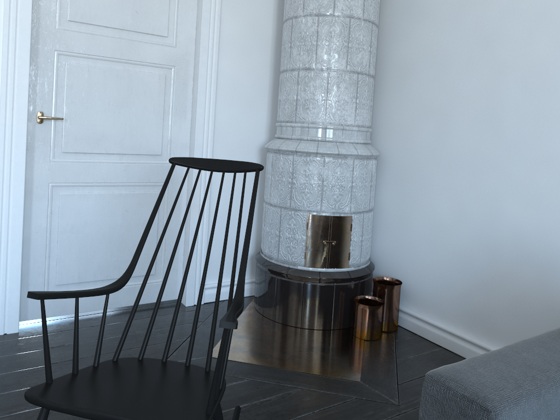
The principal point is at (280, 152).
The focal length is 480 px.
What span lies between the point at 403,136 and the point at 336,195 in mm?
588

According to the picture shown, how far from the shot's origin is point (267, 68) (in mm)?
3252

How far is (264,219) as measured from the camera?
9.98 ft

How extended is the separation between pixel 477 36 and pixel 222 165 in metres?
1.57

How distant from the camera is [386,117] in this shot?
309 cm

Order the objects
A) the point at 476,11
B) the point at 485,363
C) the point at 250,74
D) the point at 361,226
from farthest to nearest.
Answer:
the point at 250,74 → the point at 361,226 → the point at 476,11 → the point at 485,363

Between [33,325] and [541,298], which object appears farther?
[33,325]

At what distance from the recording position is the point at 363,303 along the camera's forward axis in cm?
283

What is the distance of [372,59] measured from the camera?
294cm

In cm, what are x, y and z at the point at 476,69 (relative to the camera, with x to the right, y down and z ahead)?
(104, -44, 256)

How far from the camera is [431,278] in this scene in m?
2.76

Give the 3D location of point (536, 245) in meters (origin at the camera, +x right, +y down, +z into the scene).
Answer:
(1.20, 0.44, 2.26)

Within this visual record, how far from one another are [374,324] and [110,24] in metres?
2.24

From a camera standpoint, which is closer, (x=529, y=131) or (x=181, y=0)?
(x=529, y=131)

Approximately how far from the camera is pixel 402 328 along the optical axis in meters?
2.88

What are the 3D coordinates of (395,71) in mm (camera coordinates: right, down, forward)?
(730, -513, 3040)

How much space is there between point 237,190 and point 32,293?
1907 mm

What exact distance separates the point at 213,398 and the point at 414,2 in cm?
249

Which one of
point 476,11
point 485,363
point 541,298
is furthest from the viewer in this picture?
point 476,11

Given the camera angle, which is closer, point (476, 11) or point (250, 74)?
point (476, 11)

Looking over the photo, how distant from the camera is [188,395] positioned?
137 centimetres

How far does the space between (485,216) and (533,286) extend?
392 millimetres

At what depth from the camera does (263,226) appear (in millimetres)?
3048
